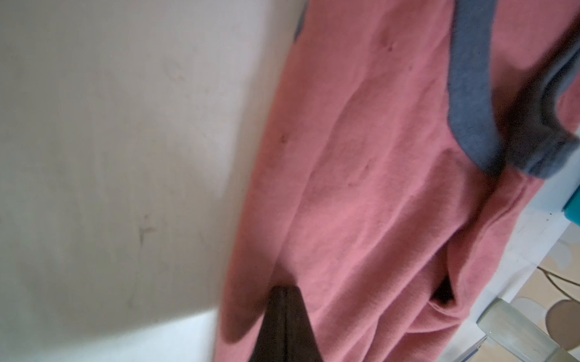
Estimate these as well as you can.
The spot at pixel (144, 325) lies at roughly 8 centimeters from the camera.
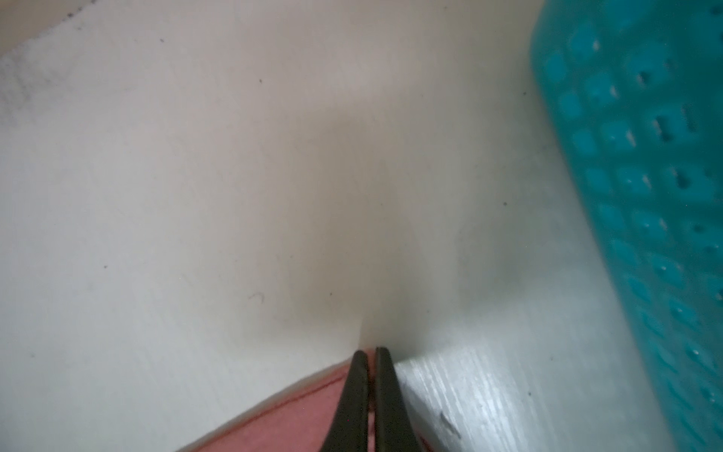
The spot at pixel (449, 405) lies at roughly 10 centimeters from the camera.
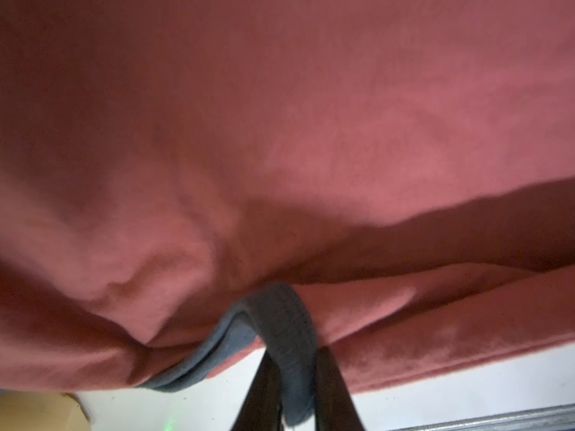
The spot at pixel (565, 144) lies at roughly 9 centimeters from the camera.
